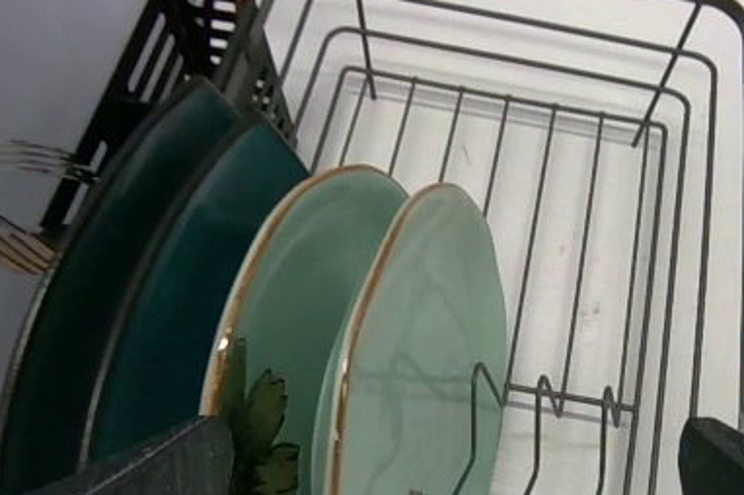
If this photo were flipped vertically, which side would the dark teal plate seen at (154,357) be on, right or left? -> Left.
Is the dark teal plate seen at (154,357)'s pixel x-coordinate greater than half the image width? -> No.
